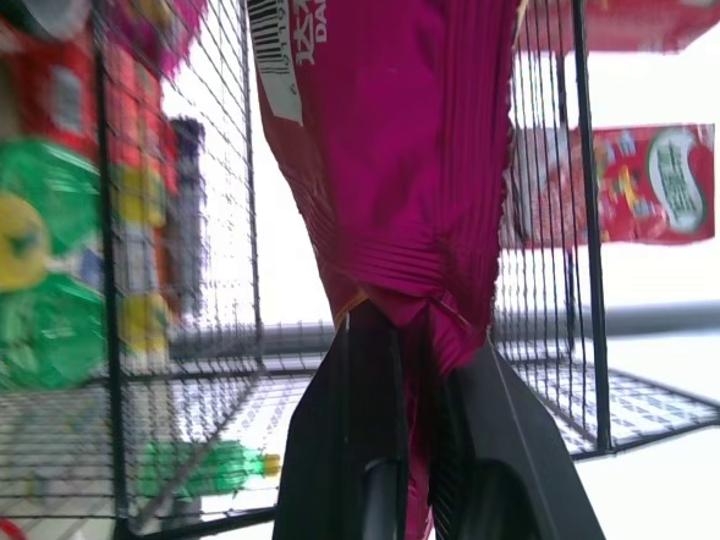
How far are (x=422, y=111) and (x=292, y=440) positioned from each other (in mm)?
49

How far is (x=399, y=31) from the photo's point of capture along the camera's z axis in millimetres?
68

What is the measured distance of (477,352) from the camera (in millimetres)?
69

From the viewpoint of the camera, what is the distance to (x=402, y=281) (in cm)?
7.0

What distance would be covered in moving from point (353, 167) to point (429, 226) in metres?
0.015

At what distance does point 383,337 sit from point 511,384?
0.74 inches

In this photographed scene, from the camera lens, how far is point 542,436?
63 mm

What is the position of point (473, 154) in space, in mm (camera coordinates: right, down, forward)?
(16, -16, 67)

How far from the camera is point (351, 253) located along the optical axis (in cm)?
7.4

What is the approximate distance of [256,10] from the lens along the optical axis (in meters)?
0.086

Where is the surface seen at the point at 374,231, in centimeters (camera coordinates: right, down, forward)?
(0.2, -0.6, 7.1)

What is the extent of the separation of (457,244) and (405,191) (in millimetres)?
11

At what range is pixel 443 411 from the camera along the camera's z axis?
0.066 metres

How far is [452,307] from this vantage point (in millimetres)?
69

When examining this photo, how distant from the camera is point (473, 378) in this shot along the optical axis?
65 mm

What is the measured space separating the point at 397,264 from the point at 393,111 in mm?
22

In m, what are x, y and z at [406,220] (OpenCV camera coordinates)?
(0.007, -0.007, 0.069)
